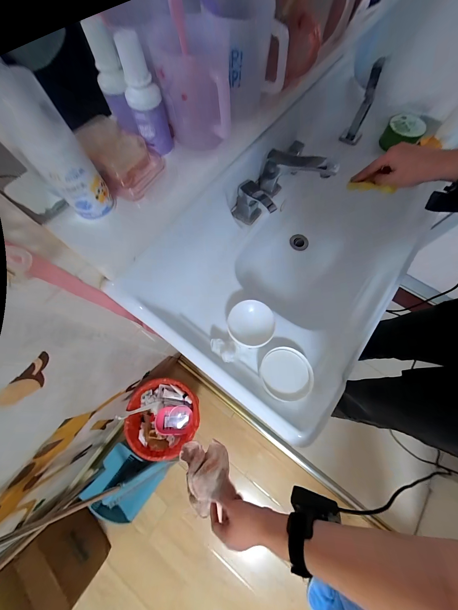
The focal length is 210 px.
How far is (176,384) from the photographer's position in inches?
35.86

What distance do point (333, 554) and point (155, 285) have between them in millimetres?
506

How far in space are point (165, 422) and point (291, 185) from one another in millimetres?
1007

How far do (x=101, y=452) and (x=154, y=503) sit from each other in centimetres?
34.7

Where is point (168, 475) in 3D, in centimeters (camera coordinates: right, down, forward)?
(-29.1, 81.7, 101.8)

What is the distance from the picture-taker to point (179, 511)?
0.976m

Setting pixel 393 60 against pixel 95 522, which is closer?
pixel 393 60

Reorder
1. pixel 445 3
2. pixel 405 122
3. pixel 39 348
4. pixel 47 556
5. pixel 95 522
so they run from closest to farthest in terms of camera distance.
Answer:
1. pixel 39 348
2. pixel 445 3
3. pixel 405 122
4. pixel 47 556
5. pixel 95 522

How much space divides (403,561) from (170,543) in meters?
1.139

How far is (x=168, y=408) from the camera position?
0.913m

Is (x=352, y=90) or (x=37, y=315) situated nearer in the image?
(x=37, y=315)

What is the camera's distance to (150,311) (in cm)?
43.9

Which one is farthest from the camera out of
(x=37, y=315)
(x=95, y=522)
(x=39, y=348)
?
(x=95, y=522)

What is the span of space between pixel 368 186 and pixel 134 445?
108.4 centimetres

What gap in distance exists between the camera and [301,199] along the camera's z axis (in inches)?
25.57

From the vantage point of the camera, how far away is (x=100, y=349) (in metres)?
0.544

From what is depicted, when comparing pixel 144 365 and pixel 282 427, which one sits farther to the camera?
pixel 144 365

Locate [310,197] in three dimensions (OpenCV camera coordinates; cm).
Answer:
(24.8, -33.0, 65.1)

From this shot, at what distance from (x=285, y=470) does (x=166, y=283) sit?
1086 mm

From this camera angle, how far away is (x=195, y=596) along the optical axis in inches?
33.50

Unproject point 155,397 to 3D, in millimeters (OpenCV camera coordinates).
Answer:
(-323, 407, 931)

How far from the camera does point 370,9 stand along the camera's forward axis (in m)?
0.416

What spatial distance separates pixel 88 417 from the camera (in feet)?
2.346
